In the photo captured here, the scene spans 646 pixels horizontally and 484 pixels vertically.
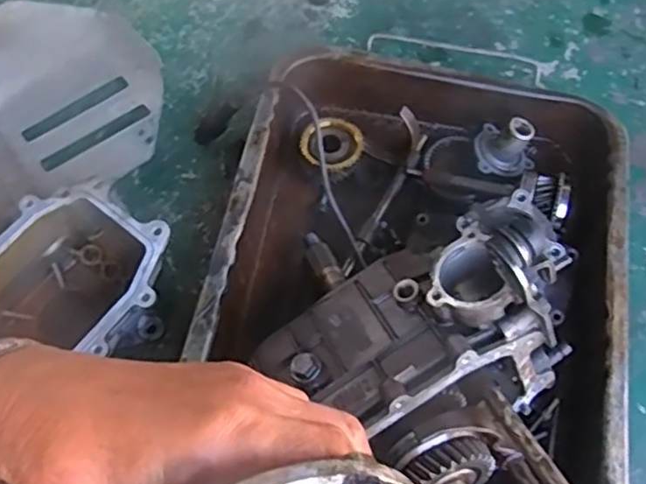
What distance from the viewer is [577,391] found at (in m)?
0.740

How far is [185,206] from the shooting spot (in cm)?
82.0

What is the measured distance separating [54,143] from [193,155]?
0.597 feet

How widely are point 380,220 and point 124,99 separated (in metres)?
0.378

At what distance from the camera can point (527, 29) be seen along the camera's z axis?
3.040 ft

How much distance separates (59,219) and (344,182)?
1.079ft

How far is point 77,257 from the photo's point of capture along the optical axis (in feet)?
2.468

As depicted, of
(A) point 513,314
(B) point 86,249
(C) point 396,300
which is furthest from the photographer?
(B) point 86,249

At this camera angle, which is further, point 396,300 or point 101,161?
point 101,161

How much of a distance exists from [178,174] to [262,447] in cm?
63.8

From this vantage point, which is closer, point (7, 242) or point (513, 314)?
point (513, 314)

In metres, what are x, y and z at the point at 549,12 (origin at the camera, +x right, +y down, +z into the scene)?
(0.341, -0.345, 0.942)

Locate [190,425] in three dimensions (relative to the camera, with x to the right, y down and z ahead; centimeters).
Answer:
(-4.5, 6.3, 22.4)

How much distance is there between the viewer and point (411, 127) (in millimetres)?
774

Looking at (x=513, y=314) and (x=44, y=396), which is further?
(x=513, y=314)

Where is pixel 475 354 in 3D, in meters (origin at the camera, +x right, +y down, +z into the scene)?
(0.126, 0.093, 0.526)

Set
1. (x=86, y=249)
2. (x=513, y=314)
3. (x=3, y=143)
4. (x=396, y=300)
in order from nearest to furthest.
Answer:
(x=513, y=314)
(x=396, y=300)
(x=86, y=249)
(x=3, y=143)

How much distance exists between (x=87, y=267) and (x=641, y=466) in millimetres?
662

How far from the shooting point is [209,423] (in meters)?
0.224

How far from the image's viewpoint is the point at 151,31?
931 mm

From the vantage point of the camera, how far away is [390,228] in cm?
79.3

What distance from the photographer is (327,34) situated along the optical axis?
0.933m

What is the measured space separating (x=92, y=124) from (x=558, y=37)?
669 mm
